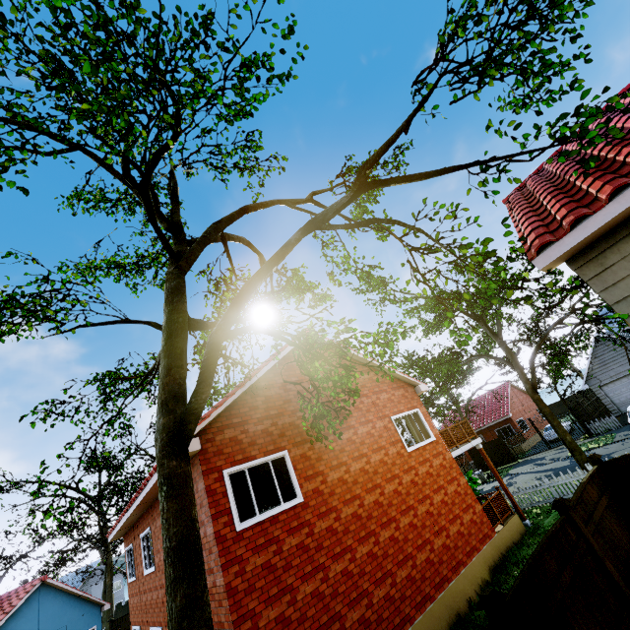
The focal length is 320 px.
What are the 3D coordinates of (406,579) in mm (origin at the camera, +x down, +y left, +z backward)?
(7499, -2583, -8938)

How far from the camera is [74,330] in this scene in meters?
7.99

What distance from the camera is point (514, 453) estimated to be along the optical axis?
33.0 m

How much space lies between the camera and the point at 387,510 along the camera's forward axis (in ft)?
32.7

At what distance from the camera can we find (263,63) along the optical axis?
704 cm

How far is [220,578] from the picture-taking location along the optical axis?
6.95m

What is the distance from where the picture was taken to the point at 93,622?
23.2m

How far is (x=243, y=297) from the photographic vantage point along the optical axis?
6.27 m

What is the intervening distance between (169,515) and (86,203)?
11.2 metres

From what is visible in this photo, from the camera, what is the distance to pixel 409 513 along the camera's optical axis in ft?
33.9

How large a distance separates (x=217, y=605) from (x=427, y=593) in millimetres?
5955

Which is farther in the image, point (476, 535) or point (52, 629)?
point (52, 629)

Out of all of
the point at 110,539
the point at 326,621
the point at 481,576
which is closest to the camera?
the point at 326,621

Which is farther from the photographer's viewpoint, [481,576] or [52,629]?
[52,629]

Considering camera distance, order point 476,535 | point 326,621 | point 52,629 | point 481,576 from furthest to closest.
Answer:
point 52,629 → point 476,535 → point 481,576 → point 326,621

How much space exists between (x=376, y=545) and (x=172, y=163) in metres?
11.7

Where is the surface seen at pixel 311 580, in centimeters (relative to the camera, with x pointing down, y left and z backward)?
(647, 8, -768)

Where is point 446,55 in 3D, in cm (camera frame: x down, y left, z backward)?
(-477, -242, -579)

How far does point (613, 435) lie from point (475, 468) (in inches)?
511

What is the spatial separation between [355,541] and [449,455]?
6.18 metres

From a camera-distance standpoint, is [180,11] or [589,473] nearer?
[180,11]

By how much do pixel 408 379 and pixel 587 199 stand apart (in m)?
10.4

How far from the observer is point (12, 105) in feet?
23.4
